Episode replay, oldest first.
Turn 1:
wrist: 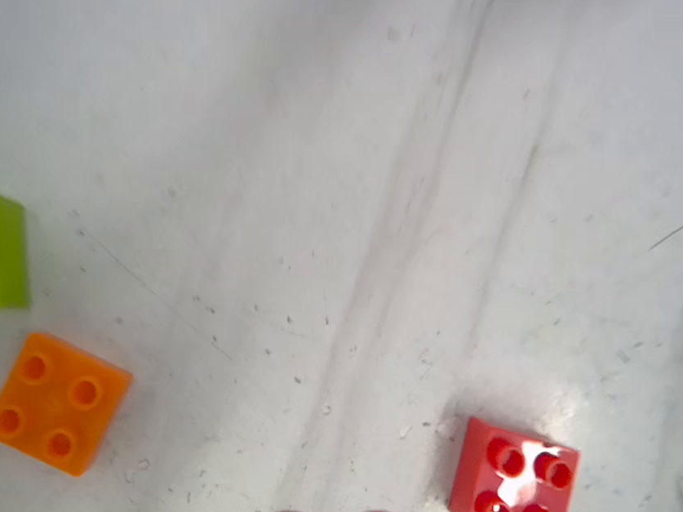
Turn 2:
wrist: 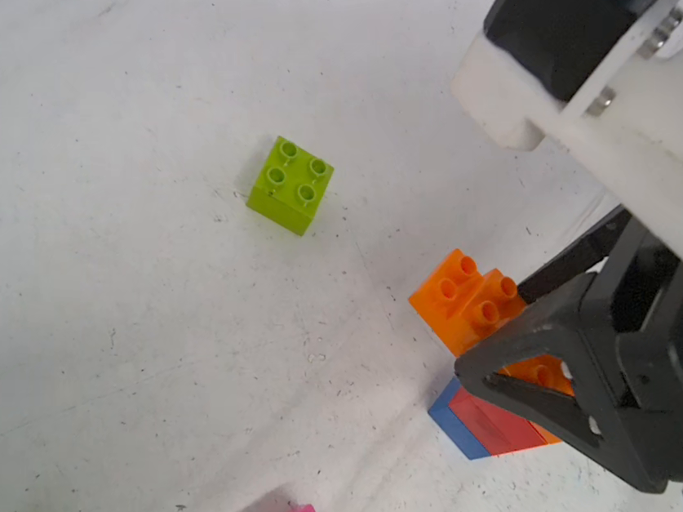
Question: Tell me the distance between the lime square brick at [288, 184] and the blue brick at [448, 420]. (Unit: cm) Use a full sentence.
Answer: The distance of the lime square brick at [288, 184] from the blue brick at [448, 420] is about 12.9 centimeters.

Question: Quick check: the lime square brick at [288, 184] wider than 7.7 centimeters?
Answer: No

